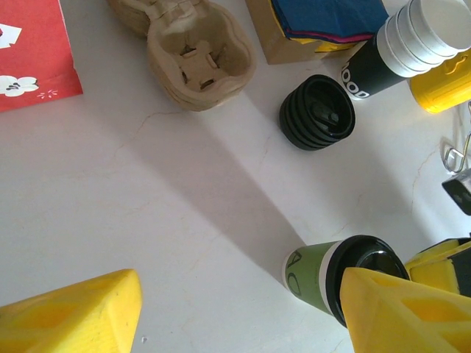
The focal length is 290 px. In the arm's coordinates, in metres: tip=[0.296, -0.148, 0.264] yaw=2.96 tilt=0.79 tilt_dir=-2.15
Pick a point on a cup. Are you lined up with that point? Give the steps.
Cup: at (314, 268)
Where the gripper would land if lowered straight down: (159, 264)
Error right in the picture ≈ 0.143 m
Error up in the picture ≈ -0.005 m
Picture right, in the arm's axes = (cos(yaw), sin(yaw)) = (cos(2.96), sin(2.96)) = (-0.984, 0.181)
Picture up, in the arm's axes = (-sin(yaw), cos(yaw)) = (-0.181, -0.984)
Move = error right × picture right + error up × picture up = 0.143 × (-0.984, 0.181) + (-0.005) × (-0.181, -0.984) = (-0.140, 0.031) m
Target = tip + move = (0.296, -0.148) + (-0.140, 0.031) = (0.156, -0.117) m
Length of the move = √((-0.140)² + 0.031²) = 0.143 m
Lined up (within 0.02 m)? 0.143 ≥ 0.02, so no
